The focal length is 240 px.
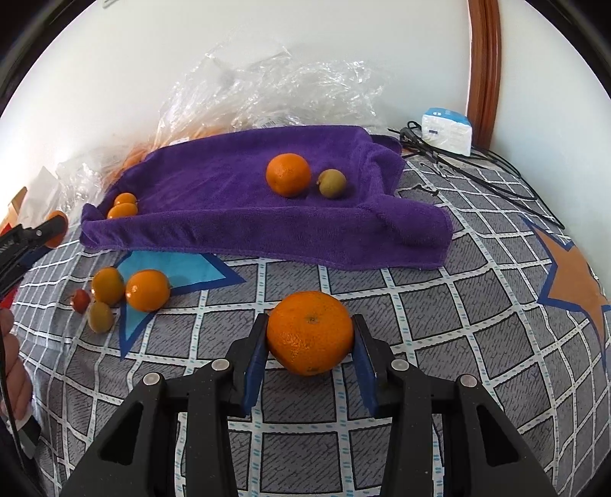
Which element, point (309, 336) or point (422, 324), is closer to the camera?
point (309, 336)

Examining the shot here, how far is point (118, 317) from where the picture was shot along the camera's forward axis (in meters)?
0.140

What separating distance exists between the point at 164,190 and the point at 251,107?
21.6 cm

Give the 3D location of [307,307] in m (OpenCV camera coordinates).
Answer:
(-0.001, 0.021, 0.102)

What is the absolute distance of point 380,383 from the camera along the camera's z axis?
0.068 meters

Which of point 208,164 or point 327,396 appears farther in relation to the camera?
point 208,164

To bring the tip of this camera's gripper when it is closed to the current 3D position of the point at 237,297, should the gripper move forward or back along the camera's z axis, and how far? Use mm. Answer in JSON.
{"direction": "forward", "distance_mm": 22}

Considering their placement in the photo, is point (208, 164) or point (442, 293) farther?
point (208, 164)

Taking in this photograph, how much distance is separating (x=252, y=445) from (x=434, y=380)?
89 millimetres

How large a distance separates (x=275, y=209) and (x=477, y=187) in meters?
0.260

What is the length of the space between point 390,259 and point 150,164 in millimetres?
365

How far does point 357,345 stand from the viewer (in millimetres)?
94

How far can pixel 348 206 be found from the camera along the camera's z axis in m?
0.199

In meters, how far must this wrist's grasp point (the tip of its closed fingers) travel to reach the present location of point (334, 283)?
0.035

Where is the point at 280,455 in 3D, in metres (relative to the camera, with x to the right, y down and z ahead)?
(-0.014, 0.092, 0.082)

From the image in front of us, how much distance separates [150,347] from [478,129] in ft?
2.209

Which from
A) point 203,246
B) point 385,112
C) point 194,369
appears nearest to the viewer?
point 194,369

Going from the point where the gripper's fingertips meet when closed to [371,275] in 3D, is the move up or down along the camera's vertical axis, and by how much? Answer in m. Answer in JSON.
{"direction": "up", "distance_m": 0.026}

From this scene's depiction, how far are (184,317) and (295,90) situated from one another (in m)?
0.377

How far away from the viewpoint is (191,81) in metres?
0.289

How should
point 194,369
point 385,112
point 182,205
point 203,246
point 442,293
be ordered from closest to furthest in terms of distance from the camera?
1. point 194,369
2. point 442,293
3. point 203,246
4. point 182,205
5. point 385,112

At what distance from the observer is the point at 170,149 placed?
0.307 m

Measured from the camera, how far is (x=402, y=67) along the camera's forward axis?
33.3 cm

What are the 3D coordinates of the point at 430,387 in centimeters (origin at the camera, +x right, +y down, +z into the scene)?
(3.9, 4.1, 6.1)

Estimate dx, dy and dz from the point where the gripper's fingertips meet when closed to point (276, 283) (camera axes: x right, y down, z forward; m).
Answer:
(-0.024, -0.021, 0.028)

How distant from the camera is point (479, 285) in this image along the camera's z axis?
0.436 ft

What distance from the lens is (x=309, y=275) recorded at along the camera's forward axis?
16.0cm
